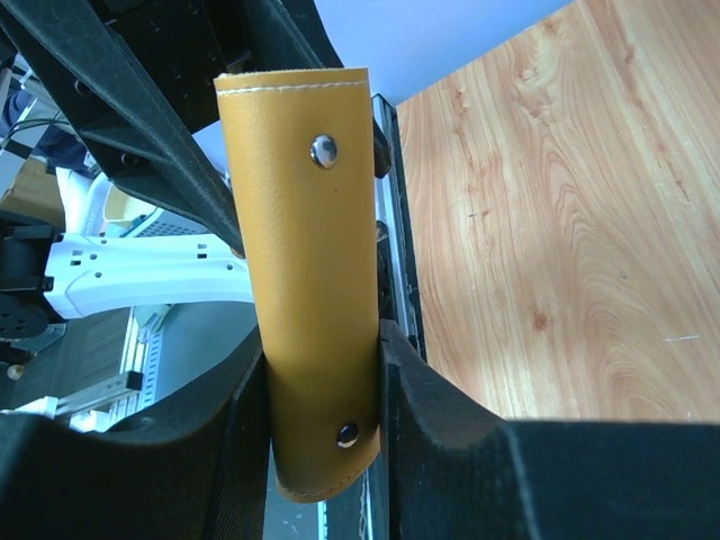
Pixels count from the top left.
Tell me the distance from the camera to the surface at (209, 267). about 42.0 centimetres
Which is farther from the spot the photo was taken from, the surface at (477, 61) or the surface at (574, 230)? the surface at (477, 61)
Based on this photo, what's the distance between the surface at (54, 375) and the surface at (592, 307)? about 340.6 centimetres
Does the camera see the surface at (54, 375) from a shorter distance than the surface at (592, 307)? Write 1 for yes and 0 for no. 0
